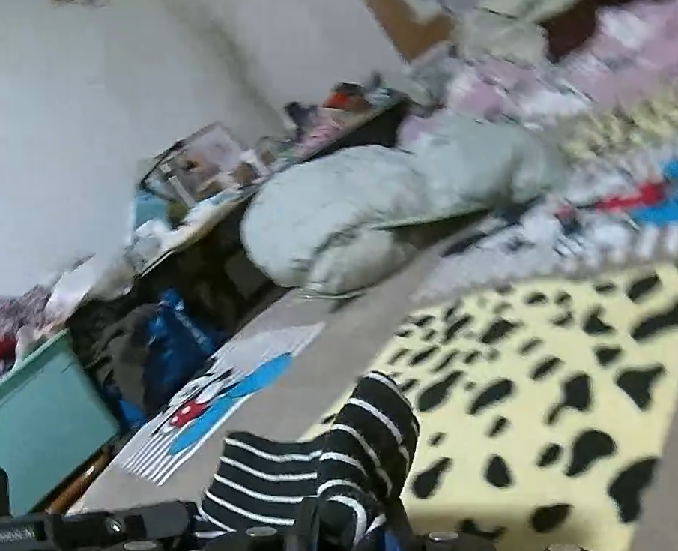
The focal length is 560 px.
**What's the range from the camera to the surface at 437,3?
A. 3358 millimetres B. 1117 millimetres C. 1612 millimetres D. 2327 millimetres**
C.

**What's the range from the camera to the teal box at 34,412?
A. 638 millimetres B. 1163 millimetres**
B.

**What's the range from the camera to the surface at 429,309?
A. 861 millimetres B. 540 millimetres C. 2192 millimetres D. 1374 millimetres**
B.

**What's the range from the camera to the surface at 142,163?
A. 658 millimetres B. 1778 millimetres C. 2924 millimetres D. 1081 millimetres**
B.

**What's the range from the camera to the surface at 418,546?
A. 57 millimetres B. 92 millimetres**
B.

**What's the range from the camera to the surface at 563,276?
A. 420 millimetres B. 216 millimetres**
A.

